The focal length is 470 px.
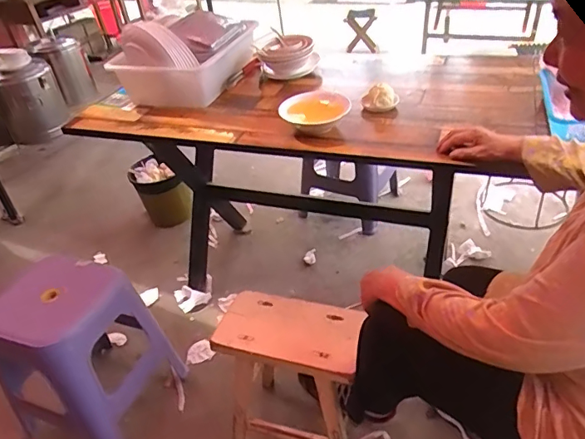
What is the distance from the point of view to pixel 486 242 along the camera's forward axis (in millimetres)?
1811

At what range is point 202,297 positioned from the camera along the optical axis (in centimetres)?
173.2

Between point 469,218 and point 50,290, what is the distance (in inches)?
61.49

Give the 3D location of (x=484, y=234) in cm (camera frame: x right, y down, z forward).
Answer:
(75.6, 6.0, 185.3)

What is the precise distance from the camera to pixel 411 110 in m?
1.187

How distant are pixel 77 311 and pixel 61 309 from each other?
0.129 feet

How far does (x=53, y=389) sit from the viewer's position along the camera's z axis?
125.5cm

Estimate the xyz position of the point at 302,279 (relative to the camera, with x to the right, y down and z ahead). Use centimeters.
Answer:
(3.9, 22.6, 177.1)

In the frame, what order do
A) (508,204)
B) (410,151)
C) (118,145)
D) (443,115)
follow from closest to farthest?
(410,151) → (443,115) → (508,204) → (118,145)

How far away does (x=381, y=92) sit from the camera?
1167mm

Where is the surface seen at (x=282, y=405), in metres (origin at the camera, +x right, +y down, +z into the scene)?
(-0.030, 0.541, 1.375)

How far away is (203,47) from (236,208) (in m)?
0.769

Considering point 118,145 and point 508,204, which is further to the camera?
point 118,145

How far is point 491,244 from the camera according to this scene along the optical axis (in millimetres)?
1790

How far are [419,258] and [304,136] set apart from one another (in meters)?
0.853

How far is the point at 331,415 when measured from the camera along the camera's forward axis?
3.466 feet

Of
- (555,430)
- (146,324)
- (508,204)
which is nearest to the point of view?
(555,430)

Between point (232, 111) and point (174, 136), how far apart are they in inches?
7.40

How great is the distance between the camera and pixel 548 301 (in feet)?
1.727

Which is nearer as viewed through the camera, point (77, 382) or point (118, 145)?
point (77, 382)

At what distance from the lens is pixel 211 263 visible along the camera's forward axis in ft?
6.692

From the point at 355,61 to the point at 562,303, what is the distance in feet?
3.687

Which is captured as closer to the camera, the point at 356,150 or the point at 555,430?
the point at 555,430
